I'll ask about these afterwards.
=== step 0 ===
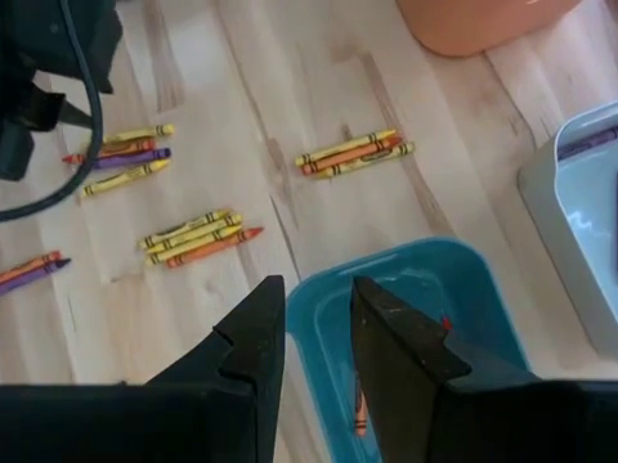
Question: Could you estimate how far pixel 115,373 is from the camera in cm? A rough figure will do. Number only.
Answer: 36

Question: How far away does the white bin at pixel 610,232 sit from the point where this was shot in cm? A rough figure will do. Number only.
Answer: 35

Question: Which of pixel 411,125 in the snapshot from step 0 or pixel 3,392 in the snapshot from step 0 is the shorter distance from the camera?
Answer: pixel 3,392 in the snapshot from step 0

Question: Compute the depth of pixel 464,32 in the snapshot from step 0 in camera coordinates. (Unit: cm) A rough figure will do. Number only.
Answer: 33

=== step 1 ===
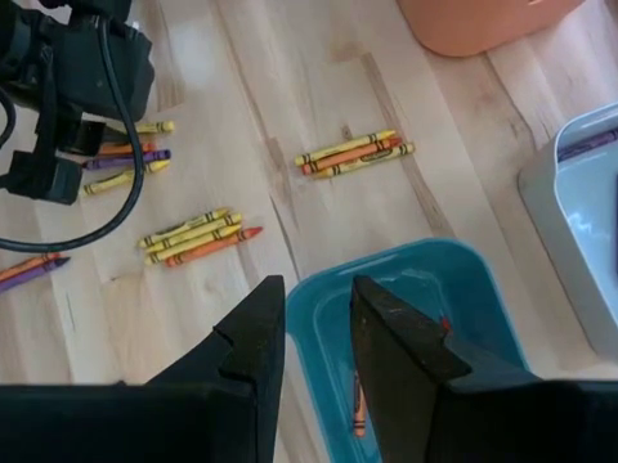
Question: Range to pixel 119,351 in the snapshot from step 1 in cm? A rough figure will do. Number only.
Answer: 37

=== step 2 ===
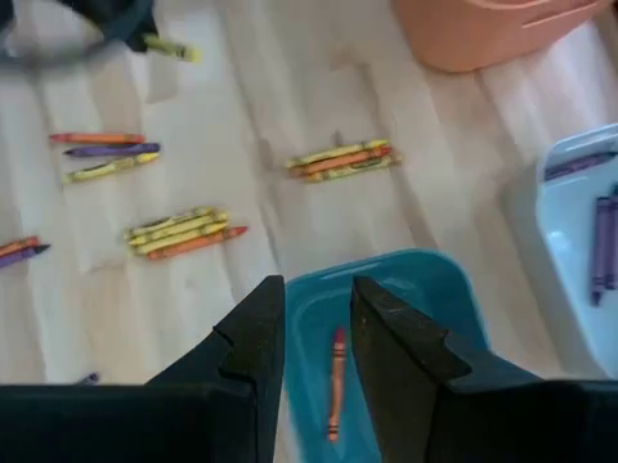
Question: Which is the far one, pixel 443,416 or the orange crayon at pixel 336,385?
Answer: orange crayon at pixel 336,385

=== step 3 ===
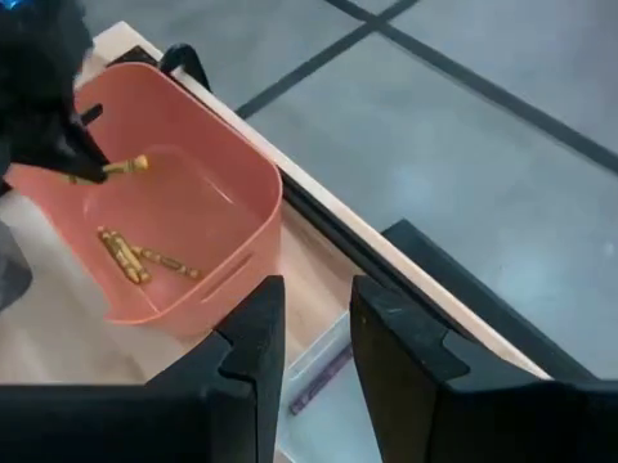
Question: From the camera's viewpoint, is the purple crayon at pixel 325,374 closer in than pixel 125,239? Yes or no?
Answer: Yes

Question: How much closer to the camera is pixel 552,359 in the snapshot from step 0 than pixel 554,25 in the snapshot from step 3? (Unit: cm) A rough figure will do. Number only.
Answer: 143

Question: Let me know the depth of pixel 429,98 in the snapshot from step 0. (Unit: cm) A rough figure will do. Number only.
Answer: 38

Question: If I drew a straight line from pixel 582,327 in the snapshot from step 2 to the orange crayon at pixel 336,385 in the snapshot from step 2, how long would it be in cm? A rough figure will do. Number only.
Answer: 18

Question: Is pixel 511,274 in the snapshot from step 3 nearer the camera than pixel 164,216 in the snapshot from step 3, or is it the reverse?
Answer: pixel 164,216 in the snapshot from step 3

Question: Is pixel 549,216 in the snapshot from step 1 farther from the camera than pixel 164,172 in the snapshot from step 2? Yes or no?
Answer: No

